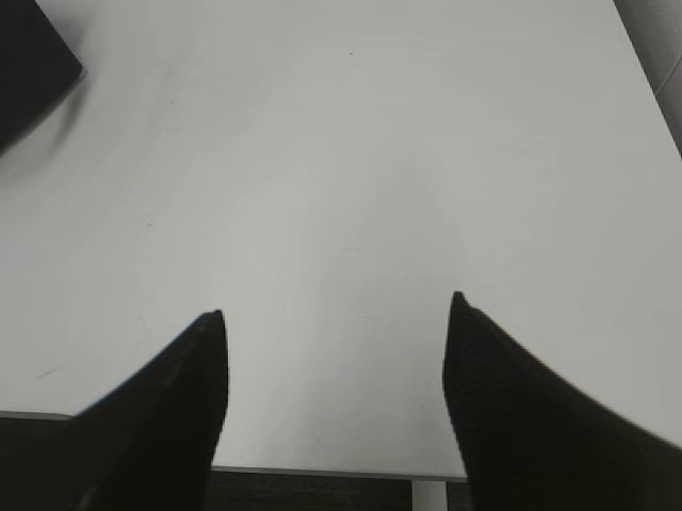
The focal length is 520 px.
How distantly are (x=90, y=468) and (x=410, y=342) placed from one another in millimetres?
303

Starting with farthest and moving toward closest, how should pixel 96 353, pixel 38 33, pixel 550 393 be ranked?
pixel 38 33
pixel 96 353
pixel 550 393

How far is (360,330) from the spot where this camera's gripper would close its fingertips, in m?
0.24

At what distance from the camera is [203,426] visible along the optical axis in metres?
0.10

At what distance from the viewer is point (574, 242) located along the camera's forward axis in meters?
0.40

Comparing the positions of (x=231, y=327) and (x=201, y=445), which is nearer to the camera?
(x=201, y=445)

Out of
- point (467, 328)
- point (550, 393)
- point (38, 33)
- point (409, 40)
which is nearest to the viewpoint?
point (550, 393)

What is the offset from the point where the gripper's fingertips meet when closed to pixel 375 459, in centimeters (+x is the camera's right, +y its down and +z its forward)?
(2.0, 10.8, 19.2)

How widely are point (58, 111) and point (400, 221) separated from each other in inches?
12.50

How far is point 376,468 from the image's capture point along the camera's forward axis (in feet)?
1.02

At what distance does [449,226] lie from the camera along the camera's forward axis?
0.41m

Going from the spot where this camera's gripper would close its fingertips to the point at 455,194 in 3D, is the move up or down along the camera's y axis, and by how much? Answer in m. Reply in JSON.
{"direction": "up", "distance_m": 0.060}

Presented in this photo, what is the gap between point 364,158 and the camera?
0.45m

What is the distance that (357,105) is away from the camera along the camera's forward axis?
48.1cm

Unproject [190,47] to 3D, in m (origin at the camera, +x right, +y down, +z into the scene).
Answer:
(-0.151, -0.187, 0.520)

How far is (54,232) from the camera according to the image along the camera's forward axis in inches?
15.52

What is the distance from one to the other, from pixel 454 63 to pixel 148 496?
50.9 cm

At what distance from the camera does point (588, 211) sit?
0.42 m

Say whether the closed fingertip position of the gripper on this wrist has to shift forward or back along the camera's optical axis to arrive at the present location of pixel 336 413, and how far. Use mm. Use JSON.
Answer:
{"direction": "forward", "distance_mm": 206}

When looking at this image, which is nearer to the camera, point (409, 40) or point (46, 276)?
point (46, 276)

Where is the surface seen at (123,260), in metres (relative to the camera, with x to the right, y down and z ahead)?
(-0.161, 0.018, 0.383)

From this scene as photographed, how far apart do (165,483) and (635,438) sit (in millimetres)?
68

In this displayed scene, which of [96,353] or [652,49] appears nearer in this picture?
[96,353]

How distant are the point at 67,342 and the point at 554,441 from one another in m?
0.35

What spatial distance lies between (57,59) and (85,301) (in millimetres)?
233

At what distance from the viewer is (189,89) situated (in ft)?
1.59

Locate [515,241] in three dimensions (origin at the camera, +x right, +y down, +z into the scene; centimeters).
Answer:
(13.2, 0.4, 40.2)
